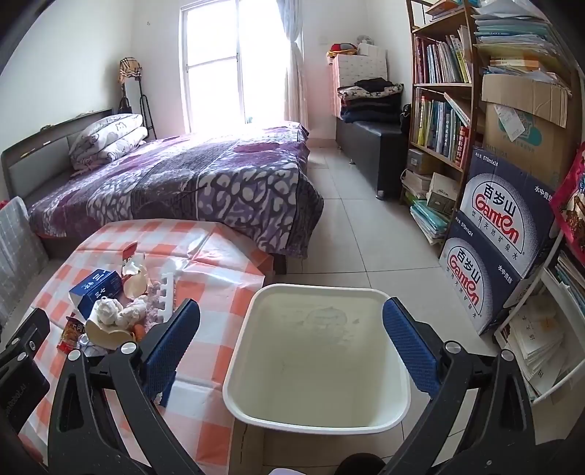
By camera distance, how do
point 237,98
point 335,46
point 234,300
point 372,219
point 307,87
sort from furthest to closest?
point 237,98
point 307,87
point 335,46
point 372,219
point 234,300

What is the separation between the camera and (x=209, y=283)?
14.30 inches

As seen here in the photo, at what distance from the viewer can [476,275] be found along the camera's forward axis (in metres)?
0.52

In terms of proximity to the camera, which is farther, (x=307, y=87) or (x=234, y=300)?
(x=307, y=87)

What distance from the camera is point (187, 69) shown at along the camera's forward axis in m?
1.92

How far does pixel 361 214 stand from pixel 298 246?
0.60 meters

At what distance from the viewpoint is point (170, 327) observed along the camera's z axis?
80 mm

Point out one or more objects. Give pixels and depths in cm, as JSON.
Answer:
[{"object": "empty white bin", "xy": [314, 413], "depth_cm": 36.8}]

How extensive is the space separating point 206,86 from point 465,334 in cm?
308.0

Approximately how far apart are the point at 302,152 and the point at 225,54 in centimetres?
220.3

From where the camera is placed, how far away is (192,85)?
207.0cm

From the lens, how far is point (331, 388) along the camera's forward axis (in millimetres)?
418

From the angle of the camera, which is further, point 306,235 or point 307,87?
point 307,87

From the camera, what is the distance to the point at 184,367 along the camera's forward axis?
23.6cm

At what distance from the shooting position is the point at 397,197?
119.8cm

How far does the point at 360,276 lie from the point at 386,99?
1.49m

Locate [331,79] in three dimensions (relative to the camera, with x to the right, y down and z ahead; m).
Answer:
(0.406, -1.650, 1.891)

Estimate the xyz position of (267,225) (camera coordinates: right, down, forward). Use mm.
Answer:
(-64, -31, 560)
